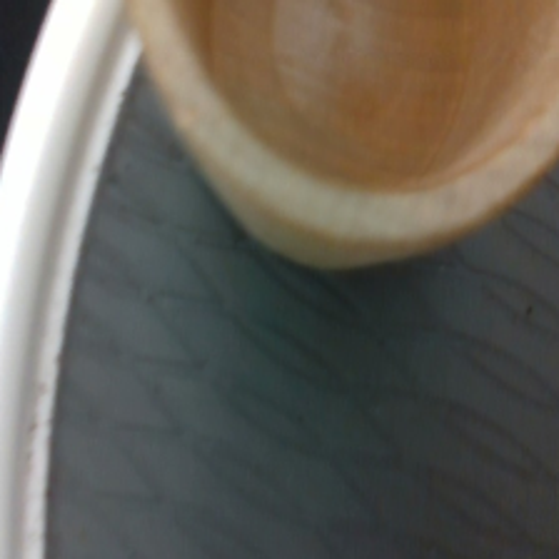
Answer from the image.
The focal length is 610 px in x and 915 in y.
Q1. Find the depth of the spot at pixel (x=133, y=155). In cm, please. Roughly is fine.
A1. 13 centimetres.

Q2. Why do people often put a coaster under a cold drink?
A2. It keeps moisture from the glass from marking the table.

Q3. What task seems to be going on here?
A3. Possibly picking up or placing a hollow object

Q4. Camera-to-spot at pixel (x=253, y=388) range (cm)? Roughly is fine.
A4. 13 centimetres.

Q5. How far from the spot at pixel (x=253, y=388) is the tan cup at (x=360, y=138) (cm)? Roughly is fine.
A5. 4 centimetres.

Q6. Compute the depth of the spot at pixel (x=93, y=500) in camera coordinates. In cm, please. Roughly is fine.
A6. 13 centimetres.

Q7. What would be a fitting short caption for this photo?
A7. Wooden cup-like object on a dark surface

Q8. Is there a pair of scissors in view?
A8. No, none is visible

